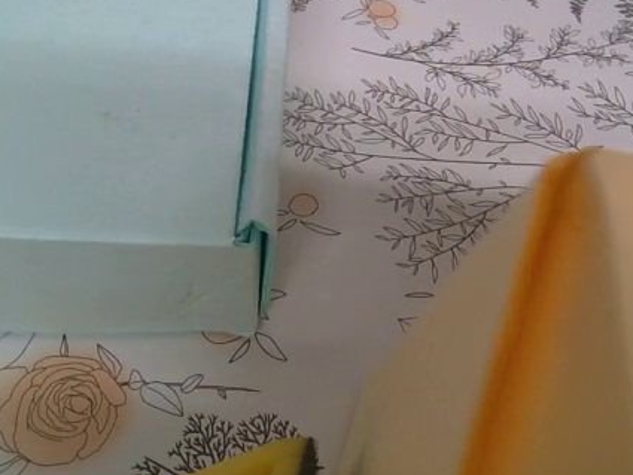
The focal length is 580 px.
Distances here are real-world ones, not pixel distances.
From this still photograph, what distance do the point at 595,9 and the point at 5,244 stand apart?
227 millimetres

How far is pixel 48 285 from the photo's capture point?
0.419ft

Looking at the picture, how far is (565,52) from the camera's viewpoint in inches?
8.45

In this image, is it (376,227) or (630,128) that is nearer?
(376,227)

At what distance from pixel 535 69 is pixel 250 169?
0.444ft

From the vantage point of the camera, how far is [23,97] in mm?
129

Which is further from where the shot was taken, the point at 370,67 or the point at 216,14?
the point at 370,67

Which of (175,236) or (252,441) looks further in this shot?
(252,441)

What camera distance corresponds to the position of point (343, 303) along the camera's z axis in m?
0.16

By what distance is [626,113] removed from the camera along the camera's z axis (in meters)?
0.20

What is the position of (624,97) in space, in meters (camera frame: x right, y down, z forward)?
(0.111, -0.050, 0.205)

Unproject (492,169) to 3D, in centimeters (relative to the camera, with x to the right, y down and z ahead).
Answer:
(5.6, -2.2, 18.3)

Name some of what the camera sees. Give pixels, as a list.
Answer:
- box (629, 387)

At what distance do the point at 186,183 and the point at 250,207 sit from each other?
0.01 meters

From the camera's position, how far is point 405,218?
0.17 m

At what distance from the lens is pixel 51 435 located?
134 mm

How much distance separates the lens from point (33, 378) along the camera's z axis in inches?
5.51

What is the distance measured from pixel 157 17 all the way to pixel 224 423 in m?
0.10
